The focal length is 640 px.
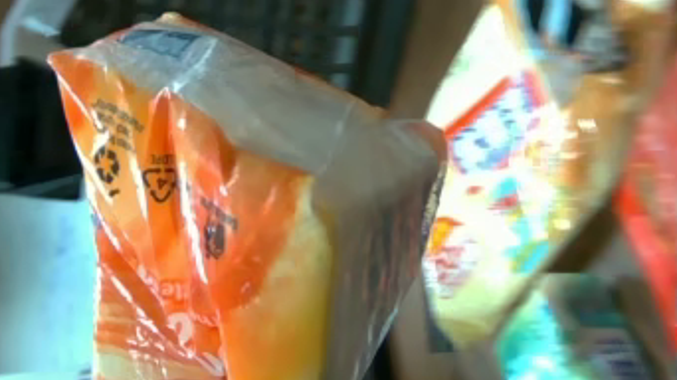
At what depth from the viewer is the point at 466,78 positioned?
0.328m

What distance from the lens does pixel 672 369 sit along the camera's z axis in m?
0.217

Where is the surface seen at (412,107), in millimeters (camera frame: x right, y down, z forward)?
(61, -69, 546)

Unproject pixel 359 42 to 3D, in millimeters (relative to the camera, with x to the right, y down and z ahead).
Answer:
(18, -136, 595)

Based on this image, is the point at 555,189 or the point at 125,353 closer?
the point at 125,353

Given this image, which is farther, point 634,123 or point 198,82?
point 634,123

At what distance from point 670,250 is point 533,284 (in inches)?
4.24

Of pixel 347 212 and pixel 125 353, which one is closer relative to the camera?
pixel 347 212

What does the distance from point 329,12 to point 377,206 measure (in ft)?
1.721

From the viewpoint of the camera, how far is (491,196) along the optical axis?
0.986 feet

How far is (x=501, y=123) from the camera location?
0.312 meters

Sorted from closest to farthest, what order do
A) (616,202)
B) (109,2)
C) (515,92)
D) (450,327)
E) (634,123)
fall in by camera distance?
(634,123), (616,202), (515,92), (450,327), (109,2)

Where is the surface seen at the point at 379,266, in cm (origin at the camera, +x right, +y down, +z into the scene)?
(0.5, 1.0, 8.3)

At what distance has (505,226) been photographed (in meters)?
0.289

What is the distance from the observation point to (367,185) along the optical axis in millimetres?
76

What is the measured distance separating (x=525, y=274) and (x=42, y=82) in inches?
9.49

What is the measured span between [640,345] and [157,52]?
0.207 meters

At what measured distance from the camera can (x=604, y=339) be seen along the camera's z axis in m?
0.230

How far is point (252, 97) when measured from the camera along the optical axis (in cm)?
8.6

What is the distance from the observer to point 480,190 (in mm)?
307

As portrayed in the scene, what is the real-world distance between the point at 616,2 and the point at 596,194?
3.19 inches

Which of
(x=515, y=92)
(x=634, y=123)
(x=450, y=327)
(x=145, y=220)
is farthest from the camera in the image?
(x=450, y=327)

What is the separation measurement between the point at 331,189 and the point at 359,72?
54.9 cm
